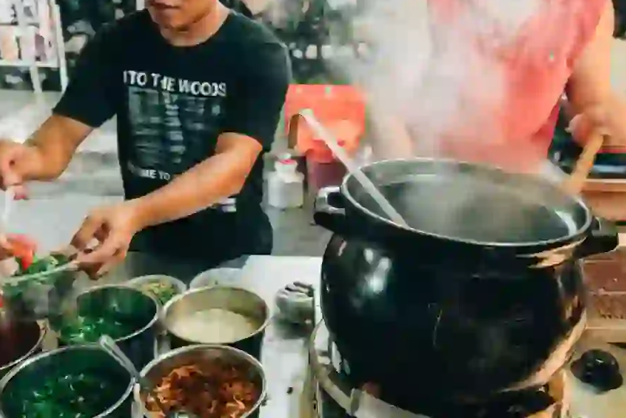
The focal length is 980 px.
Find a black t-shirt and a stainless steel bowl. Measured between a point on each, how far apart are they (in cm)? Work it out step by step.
Black t-shirt: pixel (184, 120), depth ≈ 180.3 cm
Stainless steel bowl: pixel (223, 302), depth ≈ 170.9 cm
Gap across the image ≈ 33.3 cm
Depth gap = 180.3 − 170.9 = 9.4 cm
Total distance = √(gap across the image² + depth gap²) = √(33.3² + 9.4²) = 34.6 cm
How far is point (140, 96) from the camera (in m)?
1.806
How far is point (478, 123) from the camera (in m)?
1.884
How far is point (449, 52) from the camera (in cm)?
182.9
